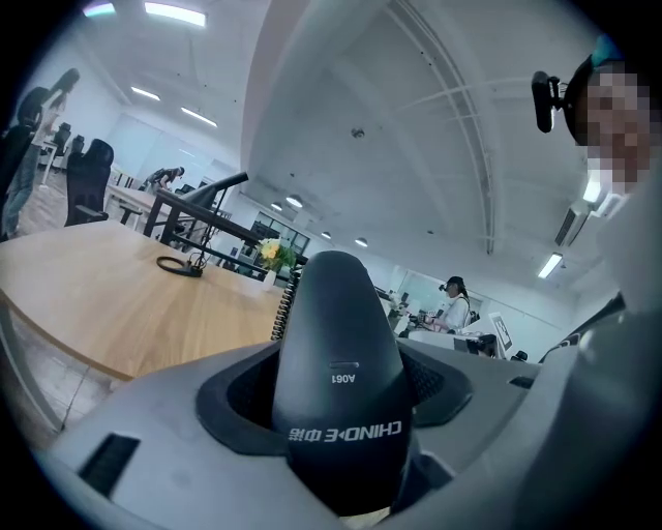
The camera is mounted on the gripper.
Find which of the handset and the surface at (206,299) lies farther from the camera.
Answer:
surface at (206,299)
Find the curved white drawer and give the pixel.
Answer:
Curved white drawer not found
